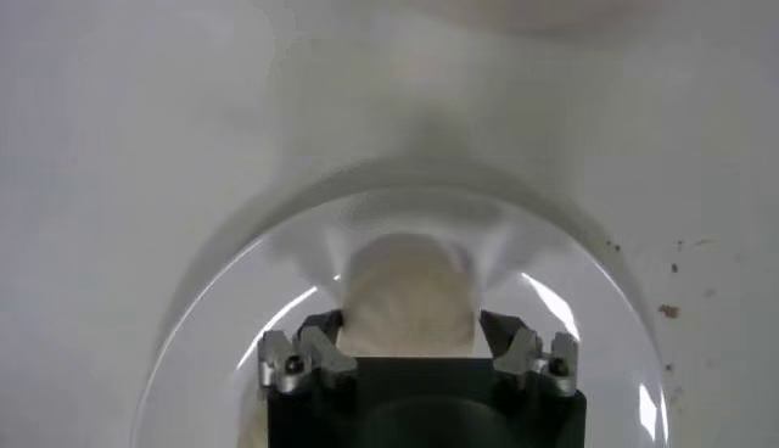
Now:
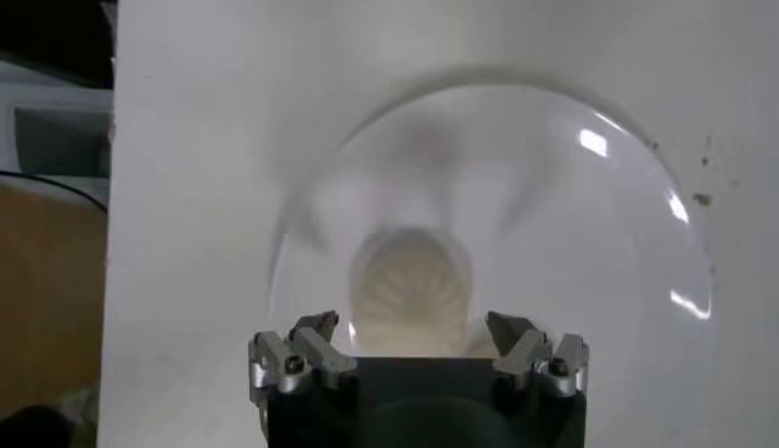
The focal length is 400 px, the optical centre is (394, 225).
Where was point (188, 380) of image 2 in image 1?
out of view
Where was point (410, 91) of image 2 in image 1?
[330, 181]
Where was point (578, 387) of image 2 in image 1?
on the gripper
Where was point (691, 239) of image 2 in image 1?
[651, 365]
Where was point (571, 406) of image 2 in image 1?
on the gripper
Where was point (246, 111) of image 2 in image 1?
[132, 199]
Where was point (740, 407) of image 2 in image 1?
out of view
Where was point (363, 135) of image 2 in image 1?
[261, 243]
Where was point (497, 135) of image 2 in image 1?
[427, 241]
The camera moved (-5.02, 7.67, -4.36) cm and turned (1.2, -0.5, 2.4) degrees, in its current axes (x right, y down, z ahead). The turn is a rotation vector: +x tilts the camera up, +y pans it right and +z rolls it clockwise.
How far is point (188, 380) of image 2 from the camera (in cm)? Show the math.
In image 1: out of view, so can't triangulate
Depth by eye ~ 28.0 cm
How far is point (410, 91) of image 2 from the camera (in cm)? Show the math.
In image 1: (330, 181)
Lens distortion: small
With the camera's turn undone = (330, 181) rotated by (-1.2, 0.5, -2.4) degrees = (332, 192)
Parallax in y = 192 - 91 = 101 px
Pixels from centre = 192 - 225 = -33 px
Depth = (focal length * move down - pixels from centre * move ahead) / parallax = (400 * 7.67 - (-33) * (-4.36)) / 101 = (3068 - 143.88) / 101 = 2924.12 / 101 = 29.0 cm
